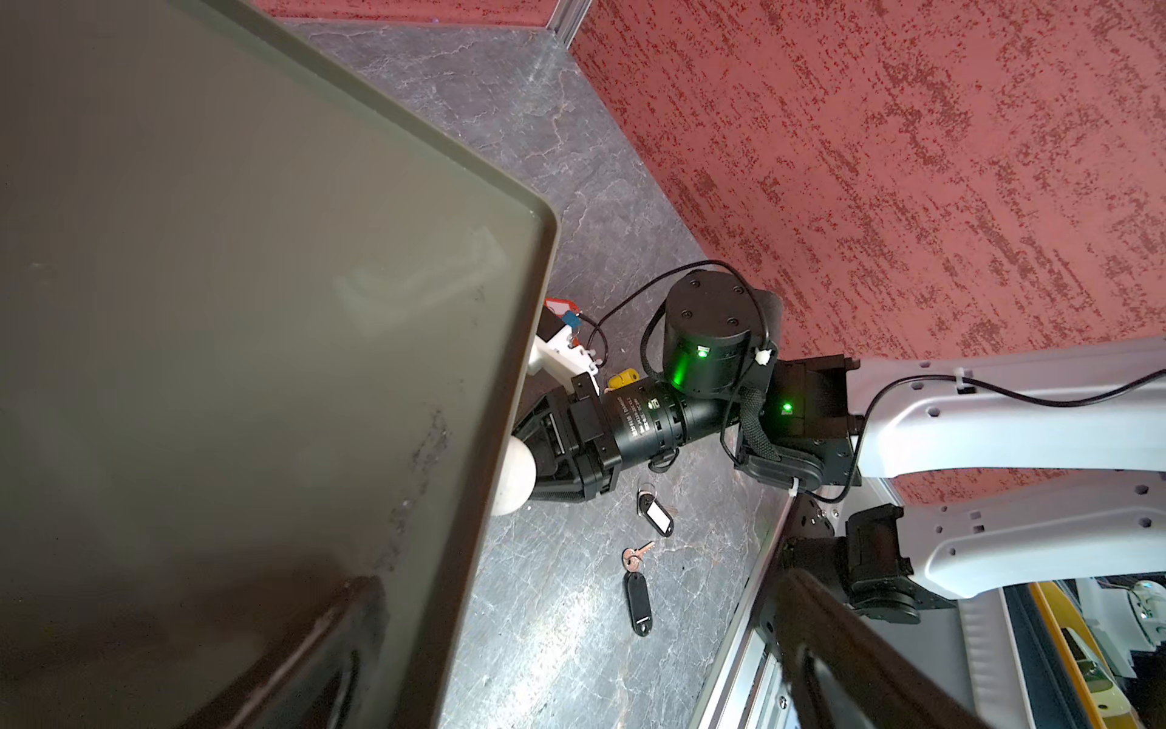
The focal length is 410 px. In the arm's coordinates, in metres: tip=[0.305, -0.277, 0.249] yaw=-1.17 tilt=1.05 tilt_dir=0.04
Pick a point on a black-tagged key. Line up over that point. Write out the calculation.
Black-tagged key: at (633, 581)
Going straight down, the gripper lands at: (521, 592)
Error right in the picture ≈ 0.204 m
Error up in the picture ≈ 0.008 m
Picture right, in the arm's axes = (cos(yaw), sin(yaw)) = (cos(-1.17), sin(-1.17)) = (0.390, -0.921)
Picture up, in the arm's axes = (-sin(yaw), cos(yaw)) = (0.921, 0.390)
Move = error right · picture right + error up · picture up = 0.204 · (0.390, -0.921) + 0.008 · (0.921, 0.390) = (0.087, -0.185) m
Goal = tip + move = (0.305, -0.277) + (0.087, -0.185) = (0.392, -0.462) m
Distance to move = √(0.087² + (-0.185)²) = 0.204 m
Lined up already (within 0.02 m)? 0.204 ≥ 0.02, so no
